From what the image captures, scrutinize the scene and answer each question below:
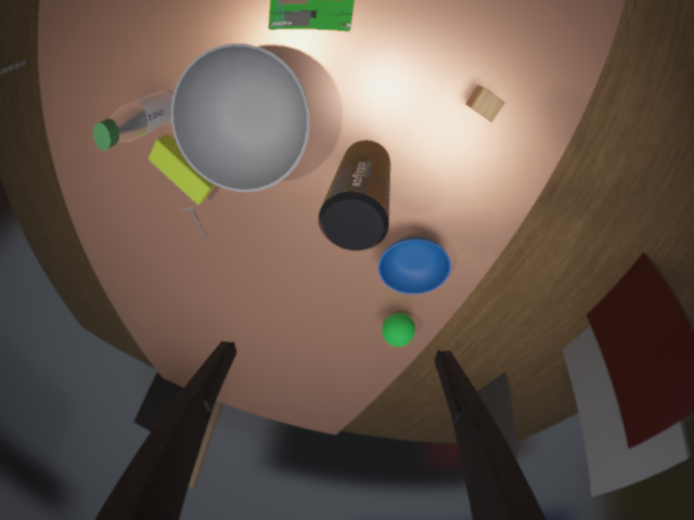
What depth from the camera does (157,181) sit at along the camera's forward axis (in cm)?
35.4

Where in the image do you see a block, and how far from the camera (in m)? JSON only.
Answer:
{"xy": [179, 169], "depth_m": 0.309}

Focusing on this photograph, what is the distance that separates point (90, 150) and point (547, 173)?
27.61 inches

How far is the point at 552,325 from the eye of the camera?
5.466 feet

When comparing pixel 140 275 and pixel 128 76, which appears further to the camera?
pixel 140 275

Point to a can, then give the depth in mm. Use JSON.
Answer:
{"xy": [358, 198], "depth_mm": 188}

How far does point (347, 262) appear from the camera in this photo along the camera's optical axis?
1.340 feet

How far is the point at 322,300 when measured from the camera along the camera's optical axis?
0.474 metres

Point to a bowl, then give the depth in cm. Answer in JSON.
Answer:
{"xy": [241, 117], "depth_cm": 27.9}

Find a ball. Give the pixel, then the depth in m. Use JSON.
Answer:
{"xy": [398, 329], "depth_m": 0.425}

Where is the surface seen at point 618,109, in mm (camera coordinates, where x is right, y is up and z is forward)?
(1223, 676, 702)

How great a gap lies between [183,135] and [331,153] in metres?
0.171

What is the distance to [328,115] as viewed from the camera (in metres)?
0.273

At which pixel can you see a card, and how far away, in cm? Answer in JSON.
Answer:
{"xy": [310, 14], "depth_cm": 20.0}

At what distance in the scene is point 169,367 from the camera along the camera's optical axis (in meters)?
0.926

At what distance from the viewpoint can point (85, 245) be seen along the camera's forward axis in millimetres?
499

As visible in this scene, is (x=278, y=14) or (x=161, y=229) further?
(x=161, y=229)

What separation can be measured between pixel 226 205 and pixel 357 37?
0.909ft

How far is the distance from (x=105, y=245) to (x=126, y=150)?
30.1 cm

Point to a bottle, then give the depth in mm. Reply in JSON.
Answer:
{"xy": [135, 119], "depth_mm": 200}

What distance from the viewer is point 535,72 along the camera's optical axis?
198mm

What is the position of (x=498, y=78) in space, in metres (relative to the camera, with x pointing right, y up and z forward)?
(0.154, 0.184, 0.214)

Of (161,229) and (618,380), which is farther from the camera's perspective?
(618,380)
